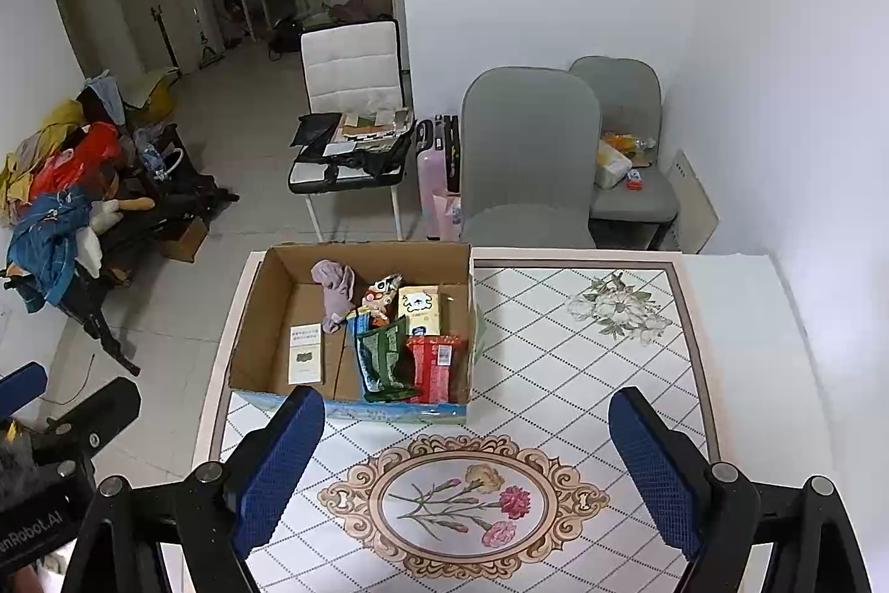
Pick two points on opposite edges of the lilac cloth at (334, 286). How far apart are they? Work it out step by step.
Real size ≈ 10.2 cm
Opposite edges: (329, 261), (342, 323)
Apparent size = √((342 - 329)² + (323 - 261)²) = 63 px
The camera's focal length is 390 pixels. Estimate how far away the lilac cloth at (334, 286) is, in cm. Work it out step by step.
Depth = focal length × real size / apparent size = 390 × 10.2 / 63 = 63.1 cm
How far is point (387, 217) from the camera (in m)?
1.763
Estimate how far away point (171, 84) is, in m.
3.116
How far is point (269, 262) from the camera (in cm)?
58.4
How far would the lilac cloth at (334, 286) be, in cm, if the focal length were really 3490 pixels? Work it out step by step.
Depth = focal length × real size / apparent size = 3490 × 10.2 / 63 = 565.0 cm
